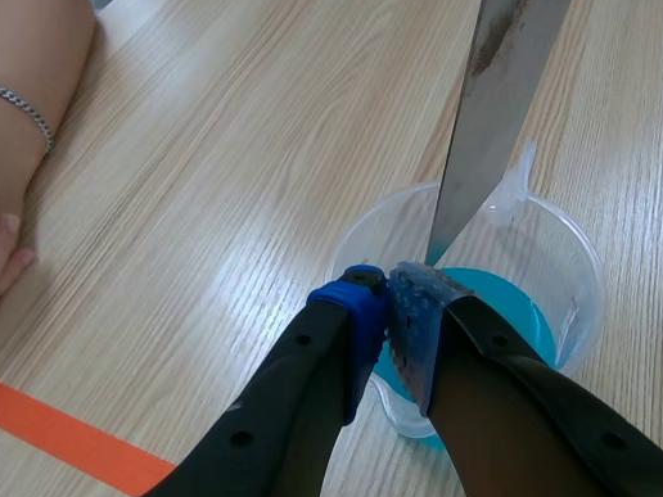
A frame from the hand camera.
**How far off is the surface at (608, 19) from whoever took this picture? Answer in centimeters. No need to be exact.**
37 cm from the camera.

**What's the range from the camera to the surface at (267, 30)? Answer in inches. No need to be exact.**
Depth: 18 in.

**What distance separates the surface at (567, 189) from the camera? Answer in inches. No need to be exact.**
Looks like 11 in.

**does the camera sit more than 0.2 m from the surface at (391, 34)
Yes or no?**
Yes.

